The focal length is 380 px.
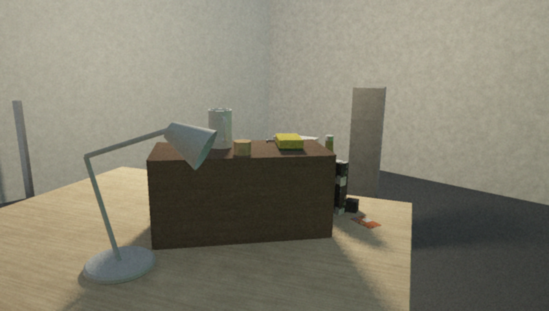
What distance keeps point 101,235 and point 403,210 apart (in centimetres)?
94.5

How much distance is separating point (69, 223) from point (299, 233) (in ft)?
2.260

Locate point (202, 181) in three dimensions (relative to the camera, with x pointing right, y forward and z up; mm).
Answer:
(-184, 970, -65)

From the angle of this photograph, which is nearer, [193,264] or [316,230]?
[193,264]

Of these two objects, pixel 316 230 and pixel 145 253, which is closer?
pixel 145 253

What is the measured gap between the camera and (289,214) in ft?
3.399

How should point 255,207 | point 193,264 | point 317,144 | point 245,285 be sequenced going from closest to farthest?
point 245,285, point 193,264, point 255,207, point 317,144

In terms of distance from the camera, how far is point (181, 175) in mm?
958

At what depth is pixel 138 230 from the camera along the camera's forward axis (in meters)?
1.106

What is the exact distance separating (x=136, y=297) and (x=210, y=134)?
1.215 ft

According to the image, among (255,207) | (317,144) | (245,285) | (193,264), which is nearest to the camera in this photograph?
(245,285)

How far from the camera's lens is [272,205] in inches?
40.19

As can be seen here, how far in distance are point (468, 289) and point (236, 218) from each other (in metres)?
1.886

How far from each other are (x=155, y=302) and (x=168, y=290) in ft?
0.149

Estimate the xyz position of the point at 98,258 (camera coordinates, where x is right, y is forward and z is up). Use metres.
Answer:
(-0.421, 0.909, -0.245)

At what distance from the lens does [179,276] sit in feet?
2.856

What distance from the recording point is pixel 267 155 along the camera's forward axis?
100.5 centimetres

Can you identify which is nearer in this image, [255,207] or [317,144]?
[255,207]

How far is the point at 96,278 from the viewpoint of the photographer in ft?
2.721

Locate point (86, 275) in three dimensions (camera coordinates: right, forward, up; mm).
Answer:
(-416, 844, -266)

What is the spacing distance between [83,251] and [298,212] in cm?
56.5

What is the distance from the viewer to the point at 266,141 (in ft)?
3.863

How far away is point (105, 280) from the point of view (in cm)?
82.6
